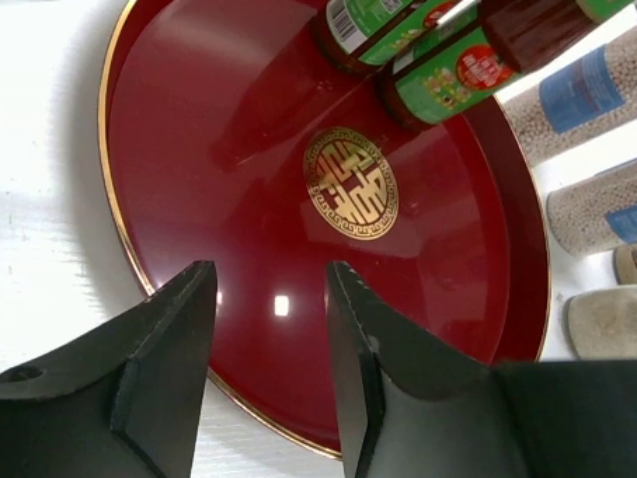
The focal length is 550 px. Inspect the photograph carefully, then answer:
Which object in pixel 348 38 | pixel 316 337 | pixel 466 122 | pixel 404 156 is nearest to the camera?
pixel 316 337

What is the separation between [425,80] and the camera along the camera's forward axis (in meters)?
0.325

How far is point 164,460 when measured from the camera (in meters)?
0.093

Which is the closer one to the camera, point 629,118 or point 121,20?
point 121,20

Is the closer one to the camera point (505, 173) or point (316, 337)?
point (316, 337)

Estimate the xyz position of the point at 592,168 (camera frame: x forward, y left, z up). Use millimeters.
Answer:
(518, -254, 66)

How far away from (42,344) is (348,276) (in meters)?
0.135

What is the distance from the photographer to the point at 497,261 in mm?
381

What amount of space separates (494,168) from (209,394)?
10.64 inches

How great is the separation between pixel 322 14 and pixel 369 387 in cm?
29.9

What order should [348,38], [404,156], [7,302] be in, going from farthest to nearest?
[404,156]
[348,38]
[7,302]

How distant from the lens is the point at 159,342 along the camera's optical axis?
0.293 feet

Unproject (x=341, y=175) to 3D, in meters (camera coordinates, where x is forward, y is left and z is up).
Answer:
(0.316, -0.013, 0.037)

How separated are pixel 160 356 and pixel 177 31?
0.230m

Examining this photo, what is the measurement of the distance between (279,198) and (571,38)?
17.1 centimetres

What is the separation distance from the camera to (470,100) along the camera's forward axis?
32.6 cm

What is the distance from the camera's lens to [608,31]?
66.4cm

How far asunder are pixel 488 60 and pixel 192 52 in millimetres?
159

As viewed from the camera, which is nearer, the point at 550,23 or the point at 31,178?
the point at 31,178

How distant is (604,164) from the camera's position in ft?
1.759

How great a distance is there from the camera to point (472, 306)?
350 mm

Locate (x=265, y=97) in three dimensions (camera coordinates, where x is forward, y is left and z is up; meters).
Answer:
(0.300, 0.029, 0.079)

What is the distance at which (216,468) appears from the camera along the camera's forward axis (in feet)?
0.743
